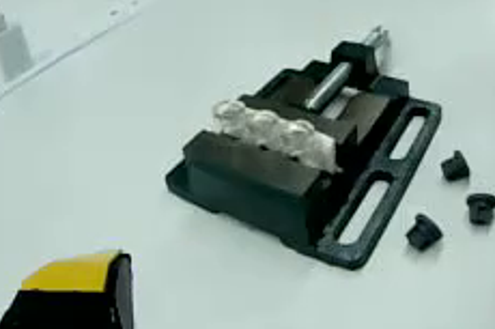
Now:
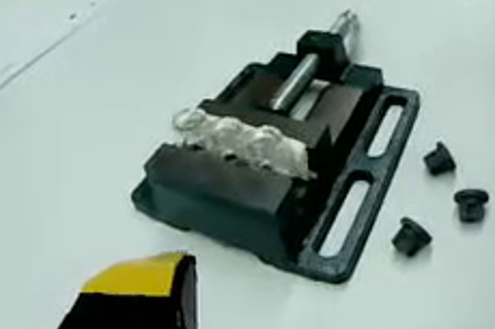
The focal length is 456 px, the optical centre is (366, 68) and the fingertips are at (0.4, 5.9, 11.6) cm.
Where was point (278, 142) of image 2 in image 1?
[310, 136]
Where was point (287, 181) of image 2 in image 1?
[314, 173]
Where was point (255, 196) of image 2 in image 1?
[284, 183]
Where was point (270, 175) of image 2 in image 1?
[299, 166]
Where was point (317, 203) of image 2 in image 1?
[339, 196]
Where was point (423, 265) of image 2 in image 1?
[433, 258]
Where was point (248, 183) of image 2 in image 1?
[279, 172]
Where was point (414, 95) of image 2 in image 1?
[436, 108]
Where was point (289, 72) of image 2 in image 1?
[322, 77]
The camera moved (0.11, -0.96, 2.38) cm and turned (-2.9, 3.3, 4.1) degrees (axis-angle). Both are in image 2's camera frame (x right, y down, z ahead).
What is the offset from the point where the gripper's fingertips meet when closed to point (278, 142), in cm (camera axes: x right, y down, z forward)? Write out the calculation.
Same point in image 1: (310, 136)
Lens distortion: too large to triangulate
Depth by eye ≈ 21.5 cm
Right of the camera = (x − centre x) × depth ÷ focal length = (278 − 366) × 21.5 ÷ 456 = -4.1 cm
Down from the camera = (y − centre y) × depth ÷ focal length = (142 − 68) × 21.5 ÷ 456 = 3.5 cm
Offset = (right, down, depth) − fingertips = (-4.1, 3.5, 21.5) − (0.4, 5.9, 11.6) = (-4.5, -2.4, 9.9) cm
Would the fingertips close on that exact spot? no
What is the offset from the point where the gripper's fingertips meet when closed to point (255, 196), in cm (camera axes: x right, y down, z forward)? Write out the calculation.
Same point in image 1: (284, 183)
Lens distortion: too large to triangulate
Depth by eye ≈ 19.2 cm
Right of the camera ≈ -4.9 cm
Down from the camera ≈ 5.7 cm
Offset = (right, down, depth) − fingertips = (-4.9, 5.7, 19.2) − (0.4, 5.9, 11.6) = (-5.3, -0.2, 7.6) cm
Would the fingertips close on that exact spot? no
